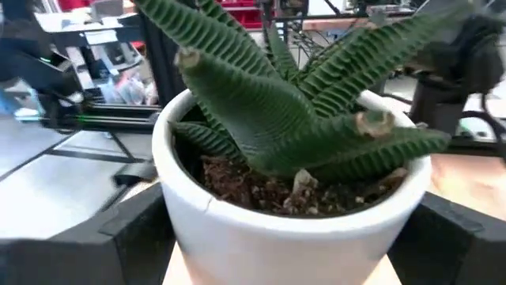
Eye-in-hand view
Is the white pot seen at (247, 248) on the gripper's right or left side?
left

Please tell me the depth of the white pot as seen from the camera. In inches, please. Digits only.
2.3

